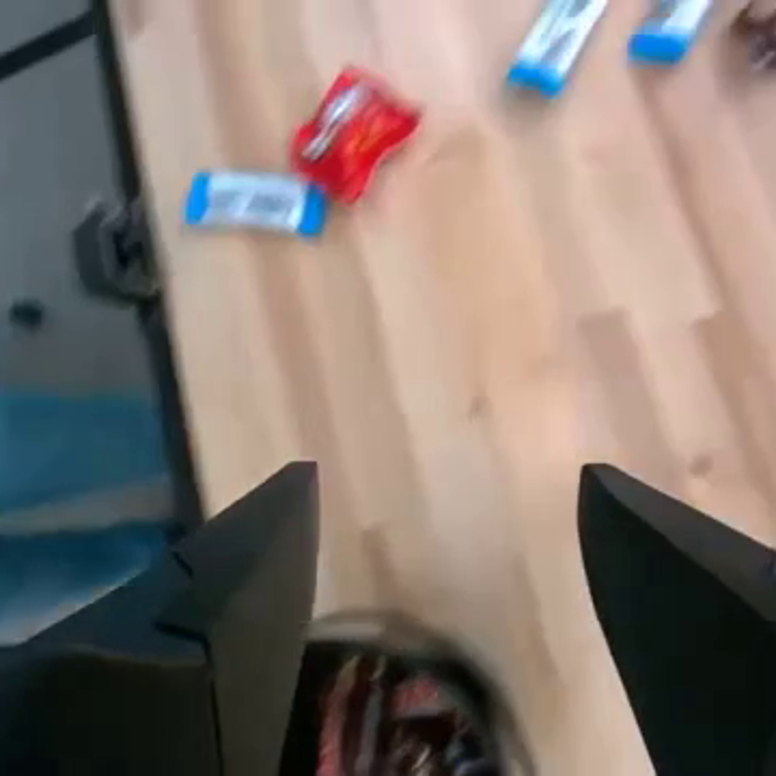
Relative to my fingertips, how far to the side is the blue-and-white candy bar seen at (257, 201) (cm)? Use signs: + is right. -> -10.1
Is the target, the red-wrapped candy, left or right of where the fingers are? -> left
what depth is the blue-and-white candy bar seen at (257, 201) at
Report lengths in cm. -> 44.3
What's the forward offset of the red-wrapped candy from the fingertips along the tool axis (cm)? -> 35.2
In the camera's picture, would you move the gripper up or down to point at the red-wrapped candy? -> up
